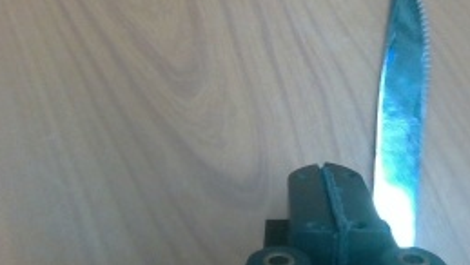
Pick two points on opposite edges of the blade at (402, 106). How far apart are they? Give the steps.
True span ≈ 1.5 cm
Edge pixels: (380, 105), (423, 108)
Span in pixels = √((423 - 380)² + (108 - 105)²) = 43 px
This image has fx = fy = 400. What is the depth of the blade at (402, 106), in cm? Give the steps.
Depth = focal length · true span / span in pixels = 400 · 1.5 / 43 = 14.0 cm
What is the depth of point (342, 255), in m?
0.078
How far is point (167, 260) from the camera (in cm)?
12.9
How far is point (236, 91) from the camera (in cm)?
14.0
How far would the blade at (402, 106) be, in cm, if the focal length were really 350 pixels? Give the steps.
Depth = focal length · true span / span in pixels = 350 · 1.5 / 43 = 12.2 cm
